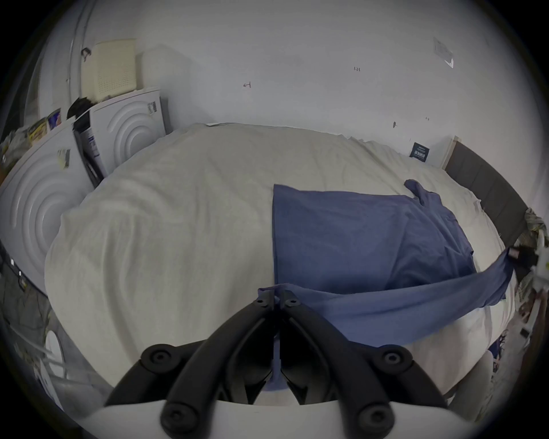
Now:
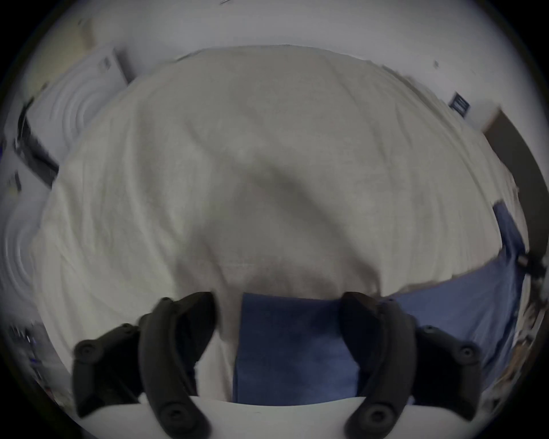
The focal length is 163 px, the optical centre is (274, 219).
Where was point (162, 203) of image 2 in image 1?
[241, 196]
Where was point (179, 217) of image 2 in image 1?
[250, 200]
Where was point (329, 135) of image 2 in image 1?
[303, 182]
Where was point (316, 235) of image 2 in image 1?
[296, 206]
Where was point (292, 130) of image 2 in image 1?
[288, 180]
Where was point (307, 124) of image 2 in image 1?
[294, 178]
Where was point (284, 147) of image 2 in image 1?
[286, 185]
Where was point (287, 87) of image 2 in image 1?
[287, 162]
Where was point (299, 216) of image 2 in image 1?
[291, 202]
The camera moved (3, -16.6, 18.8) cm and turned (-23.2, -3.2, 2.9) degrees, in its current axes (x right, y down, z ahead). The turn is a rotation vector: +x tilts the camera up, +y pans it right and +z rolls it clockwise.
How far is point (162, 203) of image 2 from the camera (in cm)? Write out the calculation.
In image 1: (241, 196)
Lens distortion: too large to triangulate
Depth by eye ≈ 10.9 cm
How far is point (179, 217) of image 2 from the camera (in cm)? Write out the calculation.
In image 1: (250, 200)
Lens distortion: too large to triangulate
Depth by eye ≈ 10.5 cm
